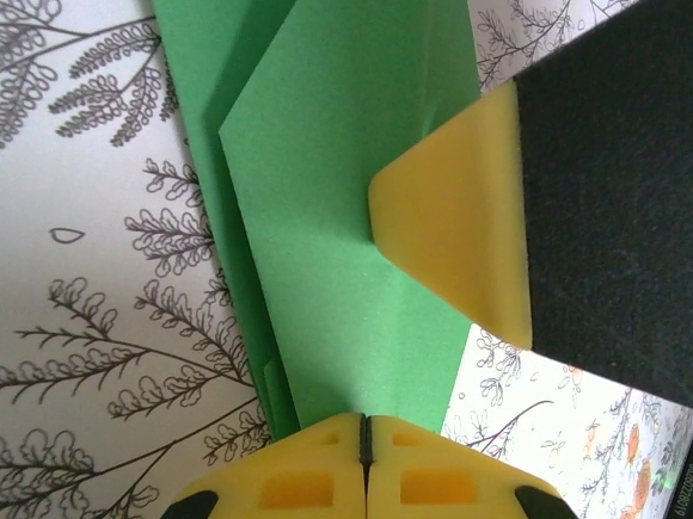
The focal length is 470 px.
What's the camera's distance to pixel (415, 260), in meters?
0.083 meters
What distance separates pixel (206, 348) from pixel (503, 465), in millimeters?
54 millimeters
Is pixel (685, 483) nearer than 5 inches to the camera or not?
No
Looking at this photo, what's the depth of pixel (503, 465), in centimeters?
6.9 centimeters
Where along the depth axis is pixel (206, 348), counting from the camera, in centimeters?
8.6 centimeters
